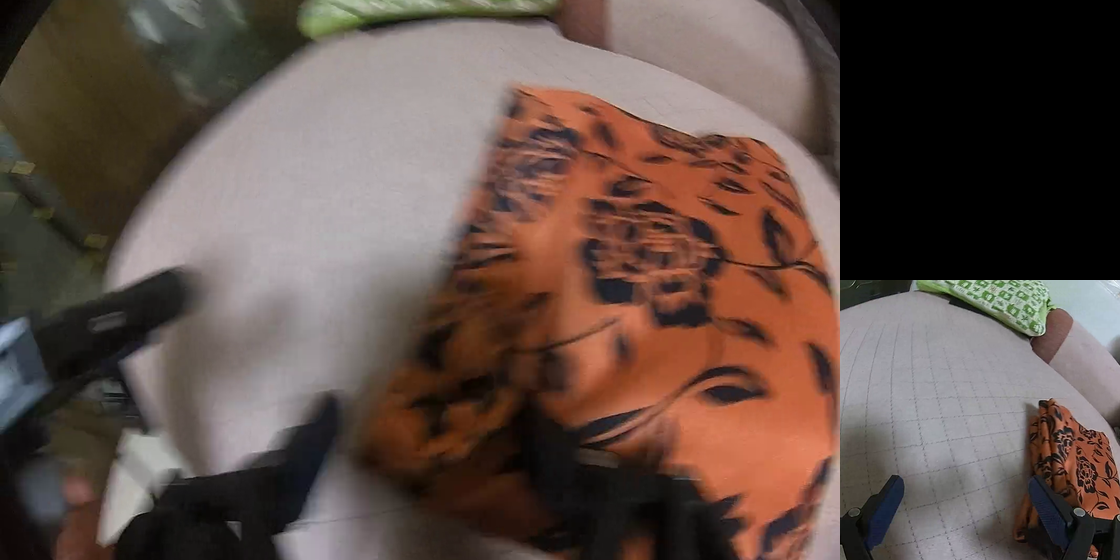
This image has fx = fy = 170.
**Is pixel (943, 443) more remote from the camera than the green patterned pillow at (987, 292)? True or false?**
False

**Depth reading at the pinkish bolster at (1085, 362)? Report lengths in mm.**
560 millimetres

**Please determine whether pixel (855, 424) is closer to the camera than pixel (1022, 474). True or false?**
True

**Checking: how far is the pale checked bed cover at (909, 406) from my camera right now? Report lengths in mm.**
204 millimetres

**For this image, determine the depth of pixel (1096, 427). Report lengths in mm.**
478 millimetres

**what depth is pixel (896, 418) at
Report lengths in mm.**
184 millimetres

